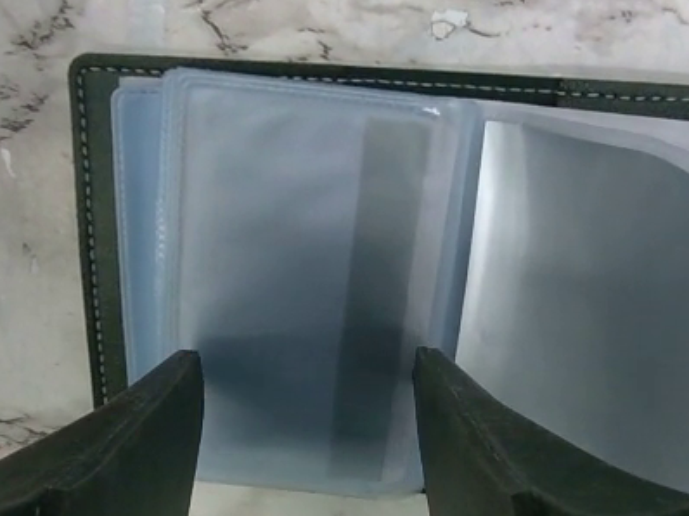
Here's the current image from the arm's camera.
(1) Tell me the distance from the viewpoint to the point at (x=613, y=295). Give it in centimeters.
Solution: 14cm.
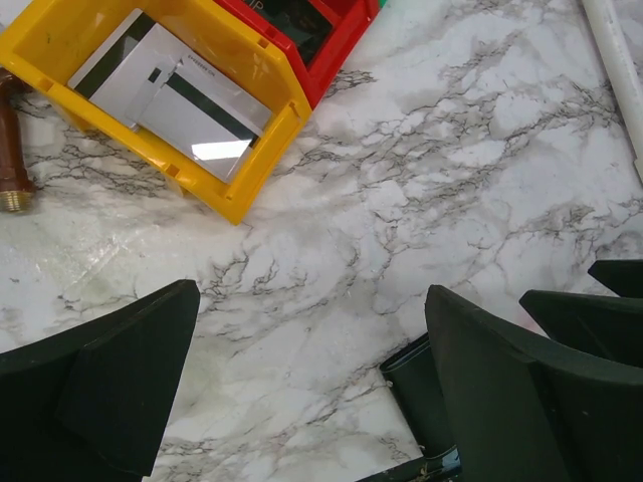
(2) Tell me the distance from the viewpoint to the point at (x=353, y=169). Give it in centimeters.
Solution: 38cm.
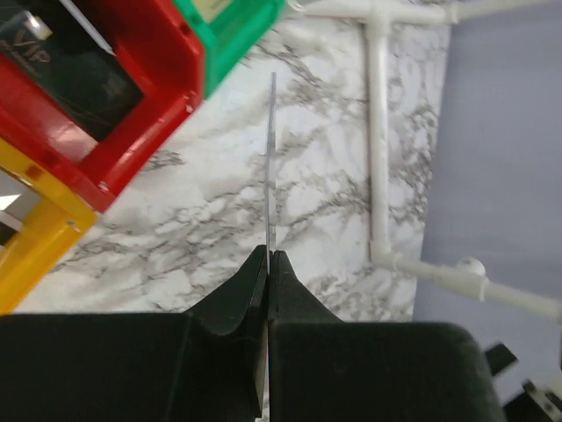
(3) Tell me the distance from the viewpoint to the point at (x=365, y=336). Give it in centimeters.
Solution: 3cm.
